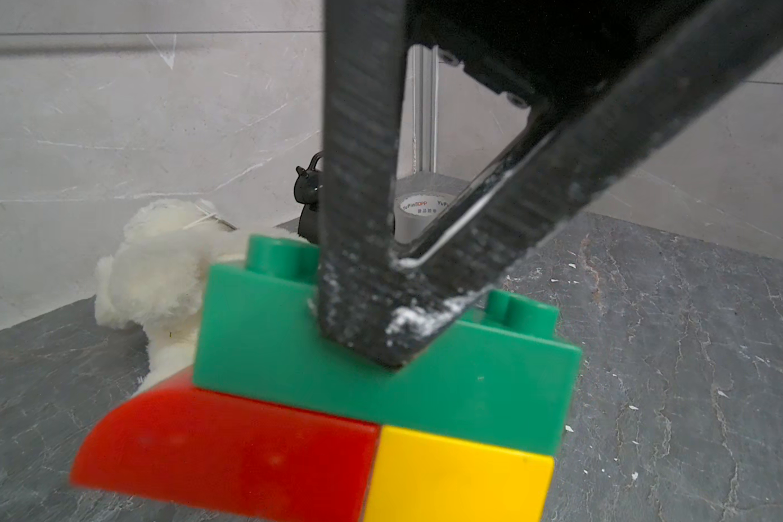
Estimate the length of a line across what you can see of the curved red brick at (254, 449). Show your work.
Physical size ~ 4.5 cm
Opposite edges: (100, 421), (371, 471)
Size in the image = sqrt((371 - 100)**2 + (471 - 421)**2) = 276 px
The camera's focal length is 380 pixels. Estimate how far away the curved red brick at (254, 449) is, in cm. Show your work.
Distance from the camera = focal length * physical size / size in the image = 380 * 4.5 / 276 = 6.2 cm
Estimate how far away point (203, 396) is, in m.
0.063
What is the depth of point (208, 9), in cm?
44.6
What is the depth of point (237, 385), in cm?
6.4
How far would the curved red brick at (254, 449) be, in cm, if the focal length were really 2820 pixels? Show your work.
Distance from the camera = focal length * physical size / size in the image = 2820 * 4.5 / 276 = 46.0 cm
